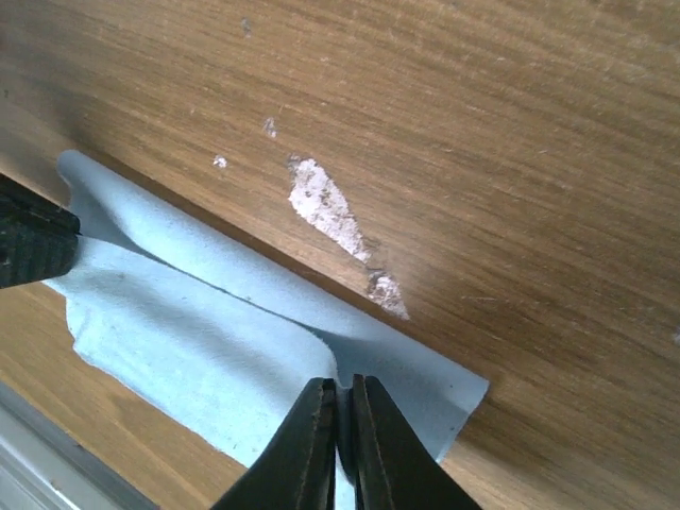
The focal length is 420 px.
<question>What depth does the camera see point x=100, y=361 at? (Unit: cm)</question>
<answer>Its depth is about 14.3 cm.</answer>
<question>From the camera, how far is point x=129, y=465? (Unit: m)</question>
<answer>That's 0.157 m.</answer>
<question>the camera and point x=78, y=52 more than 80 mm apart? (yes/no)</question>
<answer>yes</answer>
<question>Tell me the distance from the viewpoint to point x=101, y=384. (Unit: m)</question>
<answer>I'd say 0.153 m.</answer>
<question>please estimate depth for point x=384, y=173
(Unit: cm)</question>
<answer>9.3 cm or so.</answer>
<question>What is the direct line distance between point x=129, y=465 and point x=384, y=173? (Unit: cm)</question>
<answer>14.8 cm or so.</answer>
